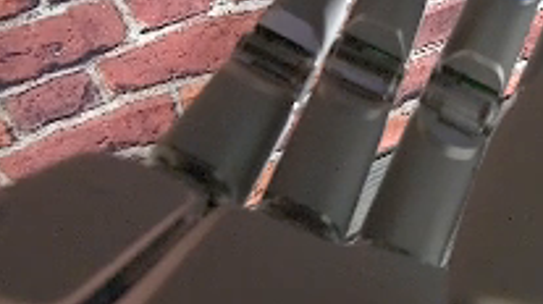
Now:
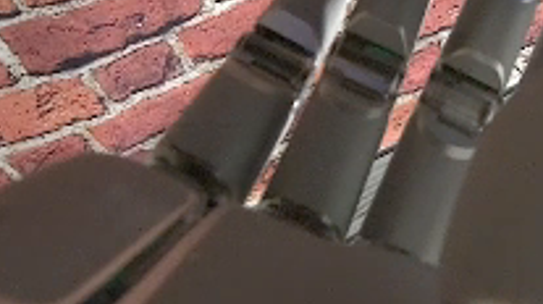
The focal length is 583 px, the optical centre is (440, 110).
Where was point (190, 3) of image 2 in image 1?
[112, 33]
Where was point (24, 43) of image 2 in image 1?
out of view
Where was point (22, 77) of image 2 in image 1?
out of view
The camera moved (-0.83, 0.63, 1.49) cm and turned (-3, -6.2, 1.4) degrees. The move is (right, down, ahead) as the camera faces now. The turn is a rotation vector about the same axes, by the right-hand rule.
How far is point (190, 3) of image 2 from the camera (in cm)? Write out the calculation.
Match in image 1: (112, 33)
Lens distortion: small, but non-square pixels can throw off triangulation
Estimated depth ~ 60.8 cm
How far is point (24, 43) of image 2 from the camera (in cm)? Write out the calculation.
Match in image 1: out of view, so can't triangulate
Estimated depth ~ 57.5 cm
